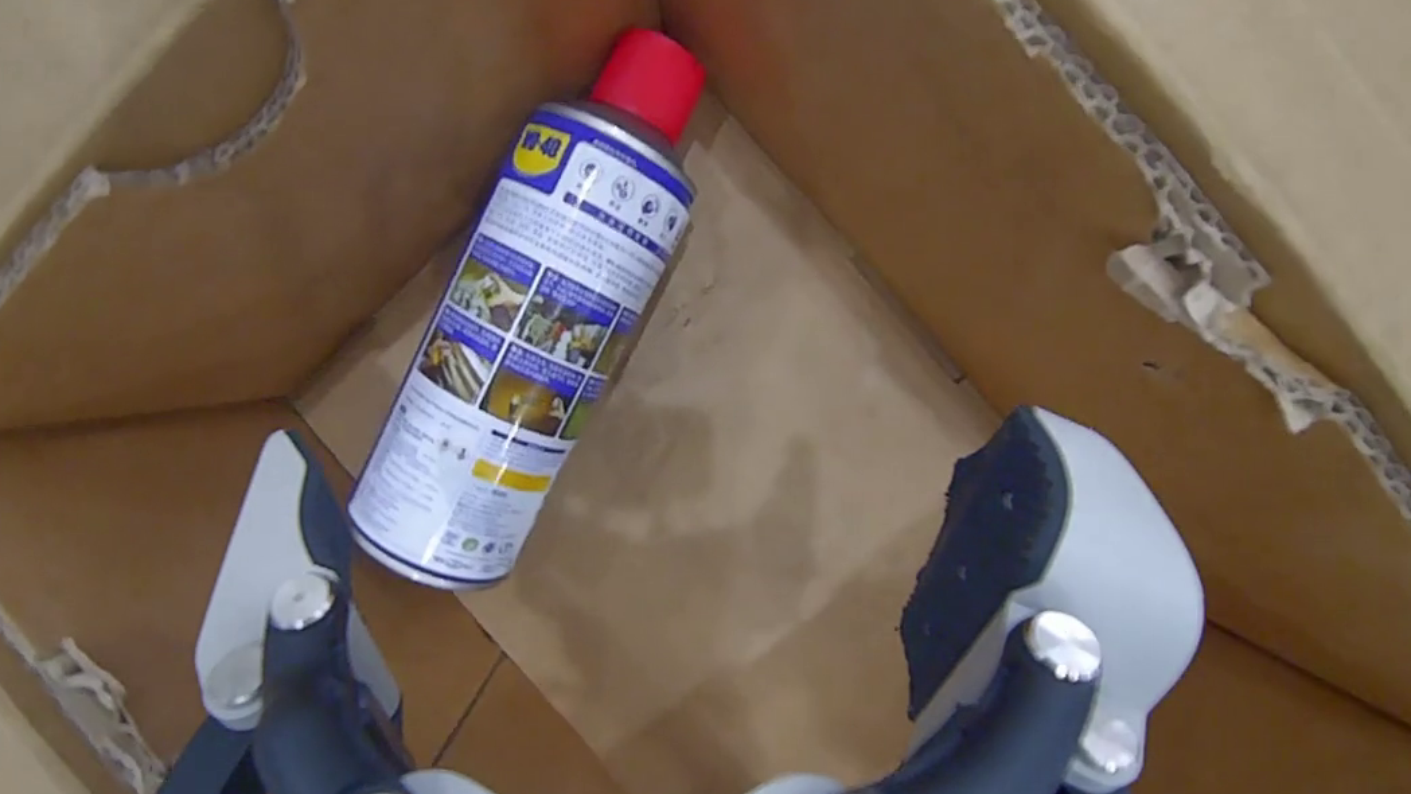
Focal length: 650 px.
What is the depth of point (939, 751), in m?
0.069
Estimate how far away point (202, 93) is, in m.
0.126
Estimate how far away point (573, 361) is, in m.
0.208
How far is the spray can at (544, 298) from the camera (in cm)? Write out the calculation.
Real span ≈ 19.7 cm
Edges: (409, 578), (670, 39)
Span in the image = sqrt((670 - 409)^2 + (578 - 39)^2) = 599 px
Distance from the camera = focal length * real span / span in the image = 650 * 19.7 / 599 = 21.4 cm
